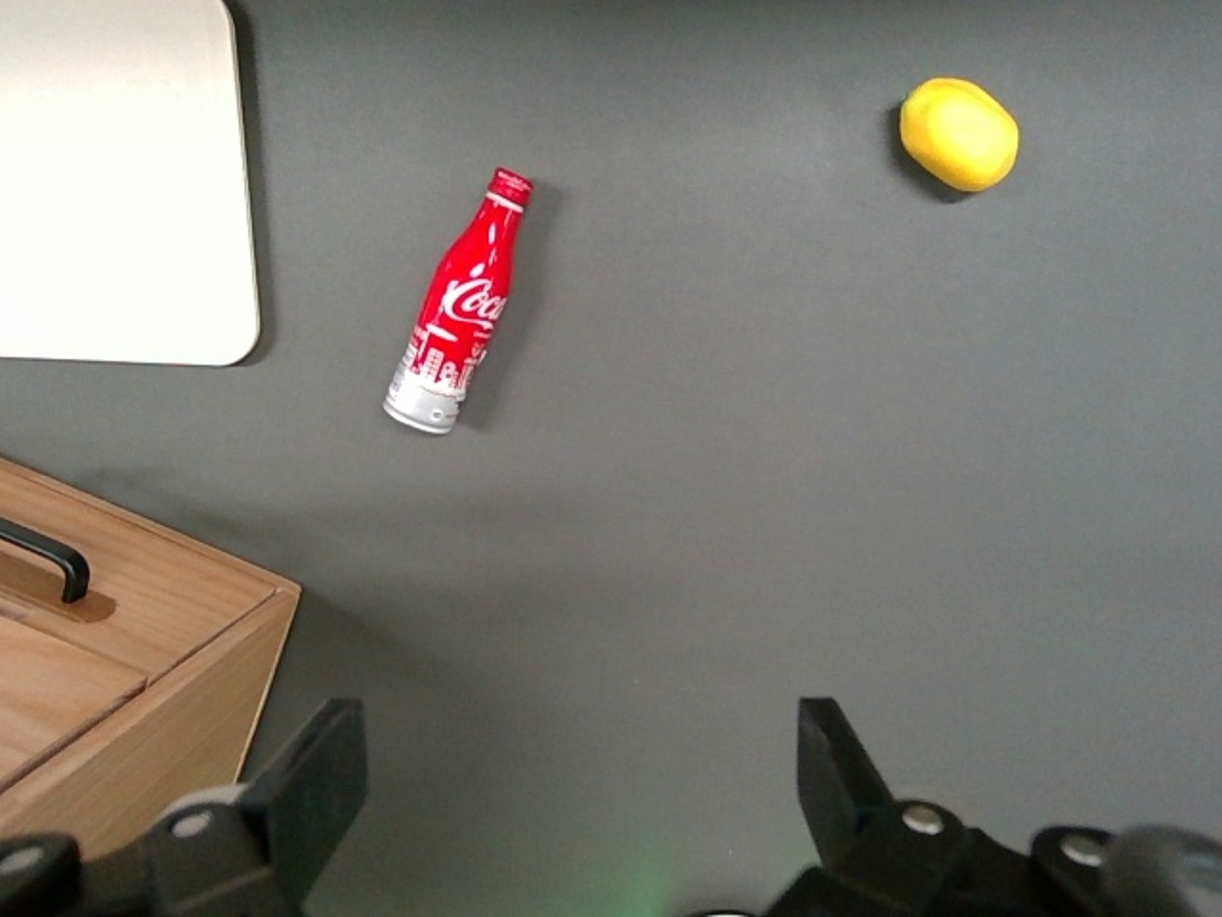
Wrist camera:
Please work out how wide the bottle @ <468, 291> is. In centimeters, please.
Roughly 5.0 centimeters.
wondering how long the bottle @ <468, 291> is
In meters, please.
Roughly 0.186 meters.
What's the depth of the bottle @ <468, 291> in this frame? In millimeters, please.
Roughly 494 millimeters.
